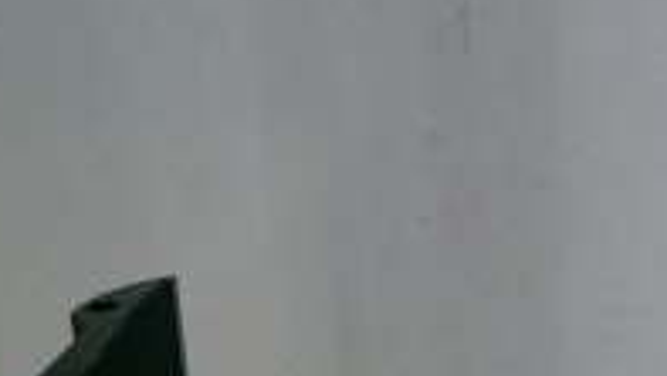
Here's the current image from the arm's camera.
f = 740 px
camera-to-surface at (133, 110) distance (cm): 25
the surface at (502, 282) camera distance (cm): 27
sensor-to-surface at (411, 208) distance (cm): 26
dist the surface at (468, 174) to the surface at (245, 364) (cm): 10
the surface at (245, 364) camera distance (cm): 26
